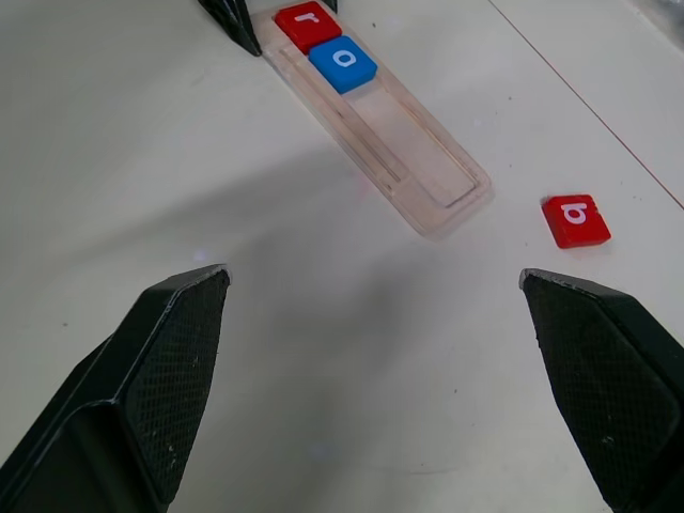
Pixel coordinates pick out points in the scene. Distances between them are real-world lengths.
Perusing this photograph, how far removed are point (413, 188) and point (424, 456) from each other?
12.6cm

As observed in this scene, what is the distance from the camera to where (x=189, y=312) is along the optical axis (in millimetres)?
78

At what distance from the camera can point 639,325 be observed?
0.221 feet

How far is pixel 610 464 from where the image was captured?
6.8 cm

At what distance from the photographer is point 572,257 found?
0.729ft

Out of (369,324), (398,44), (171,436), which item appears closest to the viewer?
(171,436)

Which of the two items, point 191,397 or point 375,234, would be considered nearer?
point 191,397

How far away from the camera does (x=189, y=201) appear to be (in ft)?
0.620

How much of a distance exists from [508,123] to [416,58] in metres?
0.068

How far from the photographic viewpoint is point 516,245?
21.8 cm

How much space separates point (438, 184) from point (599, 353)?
16.0cm

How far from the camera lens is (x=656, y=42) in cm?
32.9

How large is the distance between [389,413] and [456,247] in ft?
0.289

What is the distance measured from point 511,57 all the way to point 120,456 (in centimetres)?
31.0

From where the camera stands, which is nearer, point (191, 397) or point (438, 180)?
point (191, 397)

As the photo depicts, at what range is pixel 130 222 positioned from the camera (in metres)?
0.179

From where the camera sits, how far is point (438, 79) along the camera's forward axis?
250 millimetres

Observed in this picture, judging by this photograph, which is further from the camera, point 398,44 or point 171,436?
point 398,44

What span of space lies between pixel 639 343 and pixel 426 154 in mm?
176

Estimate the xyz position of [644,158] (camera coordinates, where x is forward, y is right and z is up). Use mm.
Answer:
(268, 198, 62)

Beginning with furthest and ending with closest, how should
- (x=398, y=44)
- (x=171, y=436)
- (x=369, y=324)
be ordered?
(x=398, y=44) > (x=369, y=324) > (x=171, y=436)

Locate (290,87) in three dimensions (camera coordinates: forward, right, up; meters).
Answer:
(0.225, -0.025, 0.091)

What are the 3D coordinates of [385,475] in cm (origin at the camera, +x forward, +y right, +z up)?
(16.0, 1.8, -8.4)
